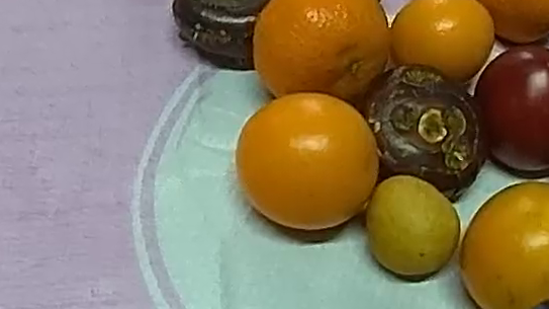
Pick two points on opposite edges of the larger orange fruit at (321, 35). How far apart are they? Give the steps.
Physical size ≈ 4.2 cm
Opposite edges: (253, 31), (389, 39)
Size in the image = √((389 − 253)² + (39 − 31)²) = 136 px
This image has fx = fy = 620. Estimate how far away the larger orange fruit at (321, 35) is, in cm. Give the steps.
Depth = focal length × physical size / size in the image = 620 × 4.2 / 136 = 19.1 cm
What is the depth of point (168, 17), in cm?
23.0
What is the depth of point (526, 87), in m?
0.179
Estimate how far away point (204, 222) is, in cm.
17.6
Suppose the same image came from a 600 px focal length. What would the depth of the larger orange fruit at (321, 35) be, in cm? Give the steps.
Depth = focal length × physical size / size in the image = 600 × 4.2 / 136 = 18.5 cm
